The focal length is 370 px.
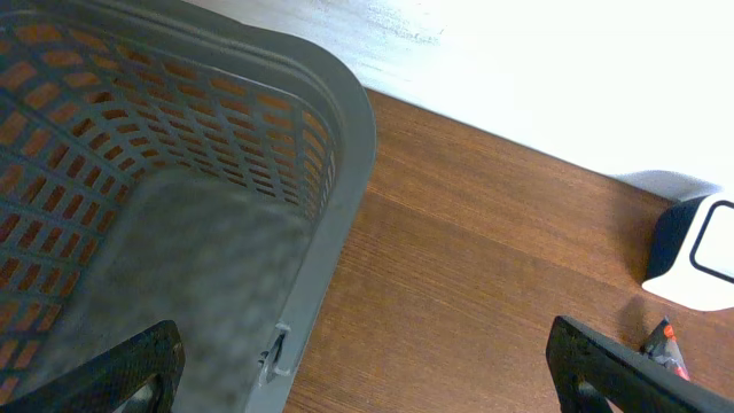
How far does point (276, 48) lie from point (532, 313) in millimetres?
419

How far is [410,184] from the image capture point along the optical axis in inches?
19.76

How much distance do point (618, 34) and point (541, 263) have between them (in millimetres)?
271

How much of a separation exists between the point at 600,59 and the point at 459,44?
14.3 cm

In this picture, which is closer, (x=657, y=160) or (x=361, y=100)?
(x=361, y=100)

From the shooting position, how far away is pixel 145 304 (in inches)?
16.11

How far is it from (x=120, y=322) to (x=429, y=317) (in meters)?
0.347

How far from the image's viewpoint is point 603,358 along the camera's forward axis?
75 millimetres

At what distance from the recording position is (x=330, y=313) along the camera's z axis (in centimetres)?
44.6

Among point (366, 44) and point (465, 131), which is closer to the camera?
point (366, 44)

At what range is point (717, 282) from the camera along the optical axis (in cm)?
41.7

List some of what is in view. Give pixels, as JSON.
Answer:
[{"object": "grey mesh basket", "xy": [333, 137]}]

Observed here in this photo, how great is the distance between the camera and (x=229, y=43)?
22.5 cm

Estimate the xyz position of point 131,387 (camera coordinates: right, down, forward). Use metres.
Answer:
(-0.048, 0.037, 0.075)

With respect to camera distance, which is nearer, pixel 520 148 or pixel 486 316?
pixel 486 316

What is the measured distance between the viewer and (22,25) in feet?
0.826

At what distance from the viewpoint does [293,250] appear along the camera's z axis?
1.437ft

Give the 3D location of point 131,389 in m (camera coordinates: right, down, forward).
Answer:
(-0.048, 0.037, 0.075)
